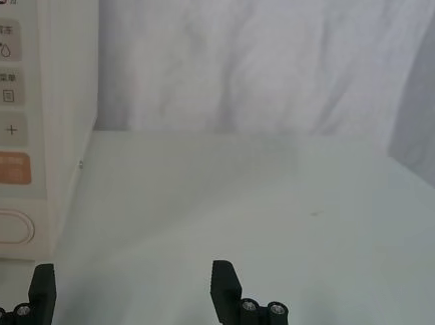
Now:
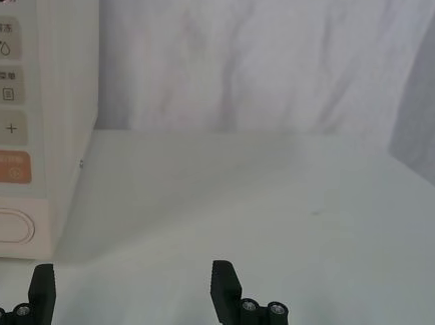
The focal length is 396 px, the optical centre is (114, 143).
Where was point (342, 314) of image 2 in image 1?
[340, 315]
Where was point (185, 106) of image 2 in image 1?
[185, 107]
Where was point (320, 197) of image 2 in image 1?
[319, 198]
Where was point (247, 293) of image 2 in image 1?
[246, 293]
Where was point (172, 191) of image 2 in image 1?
[172, 192]
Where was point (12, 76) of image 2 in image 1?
[12, 78]
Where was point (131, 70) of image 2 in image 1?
[131, 71]
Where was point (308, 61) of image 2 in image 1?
[307, 62]
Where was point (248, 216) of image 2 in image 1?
[247, 217]
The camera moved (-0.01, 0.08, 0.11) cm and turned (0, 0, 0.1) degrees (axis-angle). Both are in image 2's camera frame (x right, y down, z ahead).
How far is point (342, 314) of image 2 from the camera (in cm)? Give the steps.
In image 1: (340, 315)
Lens distortion: small
Without the rotation = (340, 315) rotated by (0, 0, -0.1) degrees = (340, 315)
Shift in x = 340 - 342 = -2 px, too small to triangulate
Depth ≈ 25.8 cm
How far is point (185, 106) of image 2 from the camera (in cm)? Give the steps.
In image 1: (185, 107)
Lens distortion: small
Without the rotation = (185, 107) rotated by (0, 0, -0.1) degrees = (185, 107)
Shift in y = 107 - 106 = 1 px, too small to triangulate
Depth ≈ 59.1 cm
